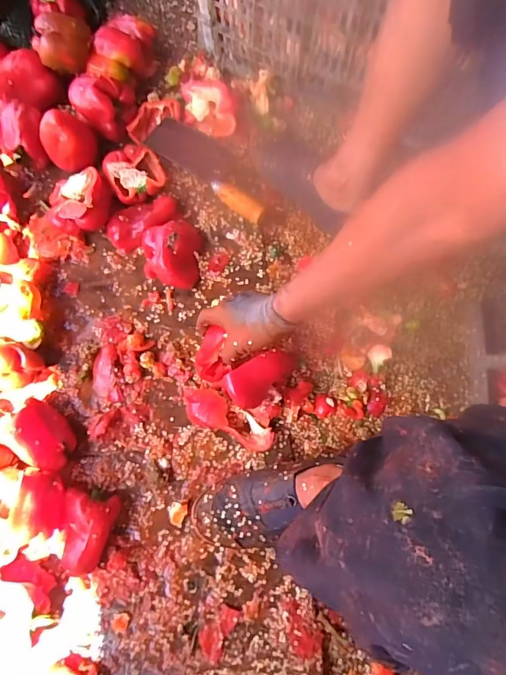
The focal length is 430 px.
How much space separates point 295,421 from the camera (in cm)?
60.9

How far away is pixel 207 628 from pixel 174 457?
8.35 inches

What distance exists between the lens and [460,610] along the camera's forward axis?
158 mm

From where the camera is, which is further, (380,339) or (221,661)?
(380,339)

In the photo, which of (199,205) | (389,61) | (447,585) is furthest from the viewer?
(199,205)

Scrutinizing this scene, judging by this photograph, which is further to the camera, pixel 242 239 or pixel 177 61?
pixel 177 61

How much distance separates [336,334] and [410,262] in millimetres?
276

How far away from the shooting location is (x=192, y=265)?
65.5 cm

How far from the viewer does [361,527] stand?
20.1 centimetres

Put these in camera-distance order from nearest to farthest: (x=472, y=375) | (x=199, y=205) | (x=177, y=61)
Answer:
(x=472, y=375) → (x=199, y=205) → (x=177, y=61)

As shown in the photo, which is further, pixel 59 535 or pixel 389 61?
pixel 59 535

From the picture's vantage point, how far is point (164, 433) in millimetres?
609

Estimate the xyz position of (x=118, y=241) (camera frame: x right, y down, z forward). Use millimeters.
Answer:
(-210, -150, 676)

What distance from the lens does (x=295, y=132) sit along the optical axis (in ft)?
2.41

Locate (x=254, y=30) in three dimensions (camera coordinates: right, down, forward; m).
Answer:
(0.003, -0.477, 0.675)

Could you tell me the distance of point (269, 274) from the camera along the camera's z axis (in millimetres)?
669

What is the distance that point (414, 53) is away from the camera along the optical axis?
468 millimetres

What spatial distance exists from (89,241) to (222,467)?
1.329ft

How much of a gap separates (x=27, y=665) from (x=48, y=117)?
734mm

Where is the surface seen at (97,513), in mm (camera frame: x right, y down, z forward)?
(-192, 218, 538)

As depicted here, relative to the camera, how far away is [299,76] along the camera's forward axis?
70.9cm

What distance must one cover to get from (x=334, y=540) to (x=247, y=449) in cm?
39.4

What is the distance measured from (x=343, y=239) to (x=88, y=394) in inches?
16.91
